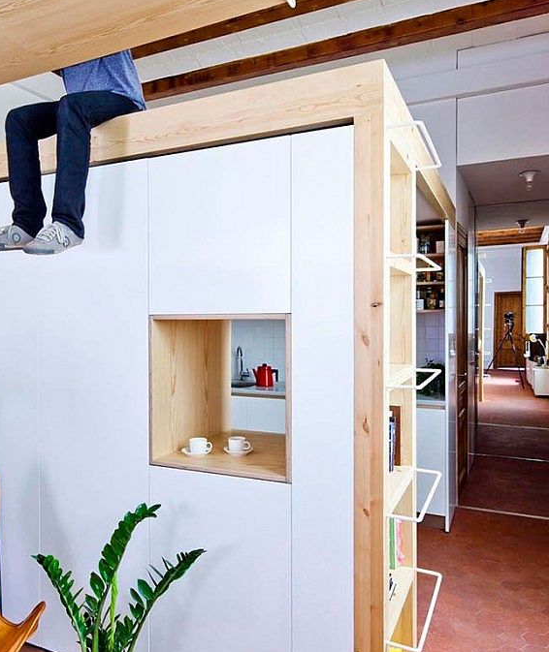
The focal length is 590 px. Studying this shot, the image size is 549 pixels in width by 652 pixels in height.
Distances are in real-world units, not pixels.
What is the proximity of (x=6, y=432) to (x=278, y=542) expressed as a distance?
1351mm

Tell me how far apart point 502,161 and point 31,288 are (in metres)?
3.53

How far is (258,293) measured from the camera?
6.89ft

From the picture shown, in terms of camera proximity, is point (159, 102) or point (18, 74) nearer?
point (18, 74)

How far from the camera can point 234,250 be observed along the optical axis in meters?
2.13

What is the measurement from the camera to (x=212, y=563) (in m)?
2.20

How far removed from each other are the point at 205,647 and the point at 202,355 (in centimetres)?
115

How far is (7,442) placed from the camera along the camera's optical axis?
2.60 m

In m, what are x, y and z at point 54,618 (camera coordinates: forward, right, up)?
(2.54, -0.96, -1.26)

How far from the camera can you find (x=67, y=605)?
6.55ft

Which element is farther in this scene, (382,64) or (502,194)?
(502,194)

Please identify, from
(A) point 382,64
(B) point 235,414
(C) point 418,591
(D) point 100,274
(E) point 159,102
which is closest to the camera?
(A) point 382,64

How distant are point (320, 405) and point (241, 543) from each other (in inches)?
23.3

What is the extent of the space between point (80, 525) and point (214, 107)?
1770 mm

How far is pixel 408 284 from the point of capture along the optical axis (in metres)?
2.81

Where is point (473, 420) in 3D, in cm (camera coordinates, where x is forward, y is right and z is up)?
(672, 212, -102)

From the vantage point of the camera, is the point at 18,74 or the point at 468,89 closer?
the point at 18,74

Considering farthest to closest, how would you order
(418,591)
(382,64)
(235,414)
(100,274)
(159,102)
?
1. (159,102)
2. (235,414)
3. (418,591)
4. (100,274)
5. (382,64)

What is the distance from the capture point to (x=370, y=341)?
192 centimetres

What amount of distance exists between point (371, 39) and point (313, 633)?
3726 mm

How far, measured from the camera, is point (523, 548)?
4038 mm

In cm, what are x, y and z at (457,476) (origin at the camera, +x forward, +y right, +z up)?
(500, 145, -120)

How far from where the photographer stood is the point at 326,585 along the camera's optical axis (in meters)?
2.02
